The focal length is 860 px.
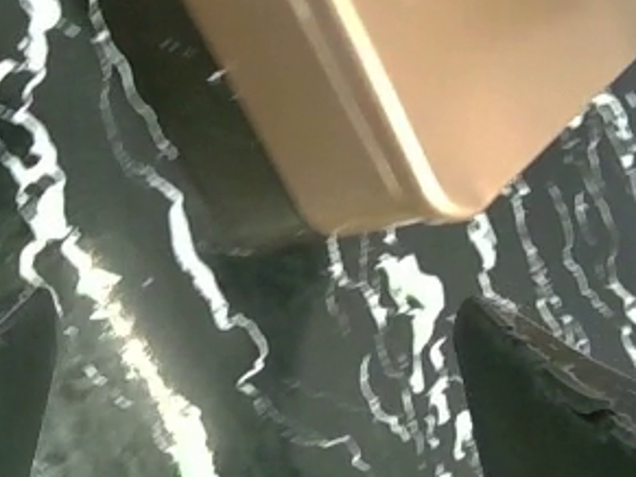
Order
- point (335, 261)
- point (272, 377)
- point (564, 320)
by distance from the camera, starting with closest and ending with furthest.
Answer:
point (272, 377), point (335, 261), point (564, 320)

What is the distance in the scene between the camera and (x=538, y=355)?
0.115 metres

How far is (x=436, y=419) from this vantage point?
36.8cm

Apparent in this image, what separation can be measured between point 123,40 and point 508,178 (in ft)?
0.476

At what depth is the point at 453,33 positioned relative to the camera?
300 millimetres

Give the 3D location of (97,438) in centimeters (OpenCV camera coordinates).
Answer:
(-7.0, 6.4, 26.9)

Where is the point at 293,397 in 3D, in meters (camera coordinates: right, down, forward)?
(-0.009, 0.059, 0.321)

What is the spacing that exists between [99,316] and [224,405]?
57 millimetres

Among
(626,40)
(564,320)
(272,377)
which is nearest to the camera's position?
(272,377)

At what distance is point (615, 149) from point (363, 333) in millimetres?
222

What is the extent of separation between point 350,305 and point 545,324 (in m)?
0.127

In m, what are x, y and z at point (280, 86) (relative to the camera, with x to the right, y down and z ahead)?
(-0.013, -0.054, 0.301)

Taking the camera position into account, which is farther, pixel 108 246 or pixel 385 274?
pixel 385 274

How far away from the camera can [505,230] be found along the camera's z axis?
415 millimetres

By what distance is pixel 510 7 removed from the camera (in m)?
0.322

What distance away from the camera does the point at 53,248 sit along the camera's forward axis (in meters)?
0.267

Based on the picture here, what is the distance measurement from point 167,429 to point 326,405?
0.070m

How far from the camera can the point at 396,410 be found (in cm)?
35.4

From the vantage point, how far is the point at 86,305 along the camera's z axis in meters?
0.272

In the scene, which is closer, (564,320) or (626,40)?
(626,40)

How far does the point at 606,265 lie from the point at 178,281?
0.265 m

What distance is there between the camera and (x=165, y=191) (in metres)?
0.296
